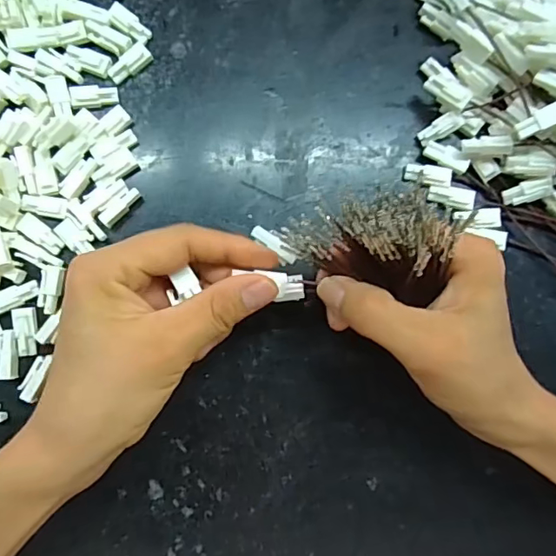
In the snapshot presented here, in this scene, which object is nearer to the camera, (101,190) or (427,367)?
(427,367)

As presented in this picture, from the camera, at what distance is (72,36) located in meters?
0.276

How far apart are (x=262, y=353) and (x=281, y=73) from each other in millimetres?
157

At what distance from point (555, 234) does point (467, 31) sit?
122 mm

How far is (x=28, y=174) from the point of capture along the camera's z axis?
269mm

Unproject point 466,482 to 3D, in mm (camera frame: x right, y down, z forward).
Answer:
(103, 112, 288)

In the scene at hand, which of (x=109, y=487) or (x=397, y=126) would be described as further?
(x=397, y=126)

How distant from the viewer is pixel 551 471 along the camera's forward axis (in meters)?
0.251

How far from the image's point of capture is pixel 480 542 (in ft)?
0.938

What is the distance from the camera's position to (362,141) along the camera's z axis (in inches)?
11.67

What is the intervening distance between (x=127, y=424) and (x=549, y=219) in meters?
0.249

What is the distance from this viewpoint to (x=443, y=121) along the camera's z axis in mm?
289

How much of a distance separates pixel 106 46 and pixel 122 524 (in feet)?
0.834

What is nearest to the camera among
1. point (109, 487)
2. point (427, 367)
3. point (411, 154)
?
point (427, 367)

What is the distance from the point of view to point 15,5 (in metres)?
0.268

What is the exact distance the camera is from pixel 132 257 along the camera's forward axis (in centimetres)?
21.1

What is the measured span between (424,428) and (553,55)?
0.201m

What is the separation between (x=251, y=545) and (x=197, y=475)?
46mm

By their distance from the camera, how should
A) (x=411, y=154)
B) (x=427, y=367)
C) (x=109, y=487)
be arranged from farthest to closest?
1. (x=411, y=154)
2. (x=109, y=487)
3. (x=427, y=367)

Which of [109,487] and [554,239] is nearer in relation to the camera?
[109,487]

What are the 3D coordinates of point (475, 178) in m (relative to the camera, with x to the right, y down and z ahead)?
(0.111, -0.056, 0.298)

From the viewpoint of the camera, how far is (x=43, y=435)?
204mm

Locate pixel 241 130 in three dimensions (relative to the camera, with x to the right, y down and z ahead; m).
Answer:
(-0.020, -0.082, 0.290)
